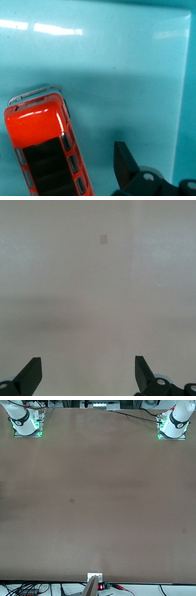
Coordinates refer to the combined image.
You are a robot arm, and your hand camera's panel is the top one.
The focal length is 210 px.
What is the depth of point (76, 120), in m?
0.214
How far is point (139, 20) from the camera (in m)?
0.210
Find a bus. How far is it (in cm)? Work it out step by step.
Pixel: (43, 129)
Edges: (19, 163), (77, 144)
Apparent size = √((77 − 19)² + (163 − 144)²) = 61 px
Real size ≈ 4.4 cm
Depth = focal length × real size ÷ apparent size = 210 × 4.4 ÷ 61 = 15.1 cm
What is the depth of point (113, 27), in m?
0.209
